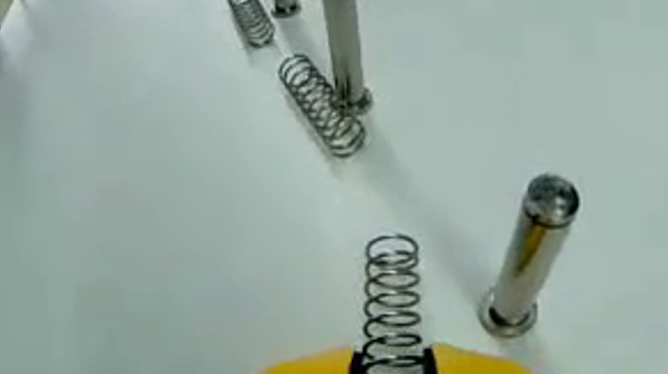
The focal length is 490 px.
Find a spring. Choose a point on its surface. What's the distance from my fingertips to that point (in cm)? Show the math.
Where the fingertips would meet: pixel (410, 345), depth ≈ 12.5 cm
Spring: pixel (391, 324), depth ≈ 12.9 cm
Forward = object depth − fingertip depth = 12.9 − 12.5 = 0.4 cm
Right of the fingertips ≈ -0.5 cm
Down from the fingertips ≈ -0.5 cm
Distance = √(forward² + right² + down²) = √(0.4² + (-0.5)² + (-0.5)²) = 0.8 cm
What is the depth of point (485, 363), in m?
0.098
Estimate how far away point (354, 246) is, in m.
0.150
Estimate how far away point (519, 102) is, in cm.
19.6
